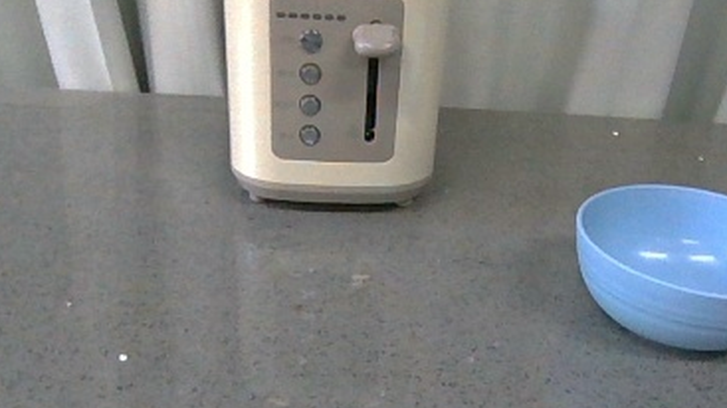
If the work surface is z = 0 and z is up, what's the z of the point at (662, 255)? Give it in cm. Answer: approx. 2.0 cm
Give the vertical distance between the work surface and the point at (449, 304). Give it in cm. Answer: approx. 0.0 cm
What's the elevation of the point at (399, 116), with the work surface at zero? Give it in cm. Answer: approx. 8.1 cm
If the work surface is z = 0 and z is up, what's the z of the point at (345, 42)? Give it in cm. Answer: approx. 13.0 cm
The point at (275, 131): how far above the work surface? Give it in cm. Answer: approx. 6.8 cm
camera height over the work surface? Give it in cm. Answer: approx. 25.1 cm
